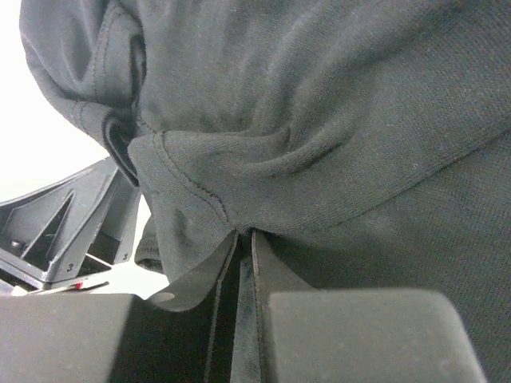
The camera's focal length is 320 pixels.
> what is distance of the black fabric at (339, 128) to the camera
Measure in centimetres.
Approx. 11 centimeters.
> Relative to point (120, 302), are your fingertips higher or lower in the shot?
Higher.
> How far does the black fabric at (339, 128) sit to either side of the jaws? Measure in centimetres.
3 centimeters to the right.
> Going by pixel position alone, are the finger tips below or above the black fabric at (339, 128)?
Below.
